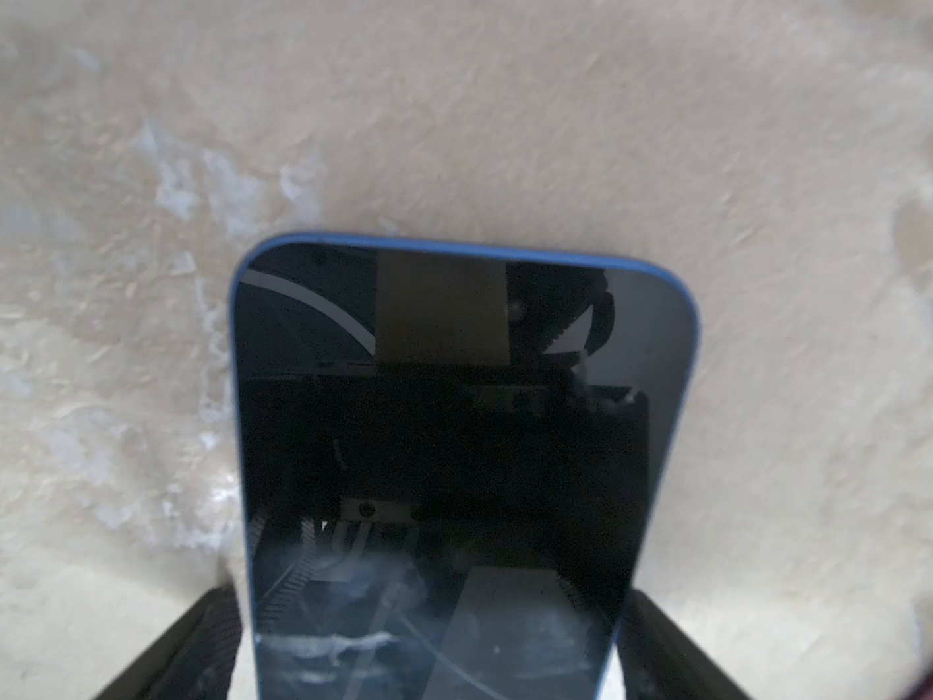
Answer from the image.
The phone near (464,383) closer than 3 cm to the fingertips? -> No
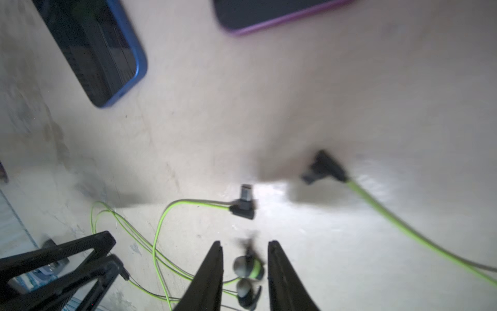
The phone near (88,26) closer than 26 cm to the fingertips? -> Yes
